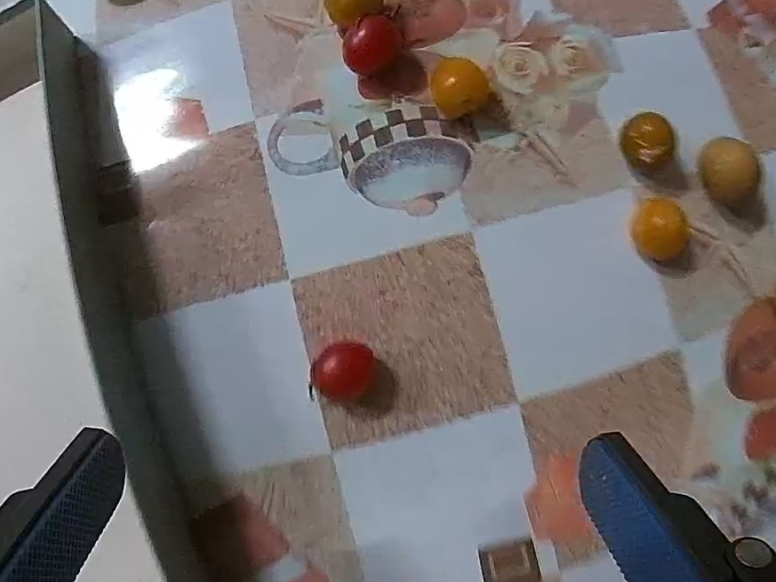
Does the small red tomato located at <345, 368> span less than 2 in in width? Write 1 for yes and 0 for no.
1

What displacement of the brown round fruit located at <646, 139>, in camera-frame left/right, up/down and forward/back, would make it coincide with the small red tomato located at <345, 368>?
4.2 in left / 3.1 in down / 0.1 in forward

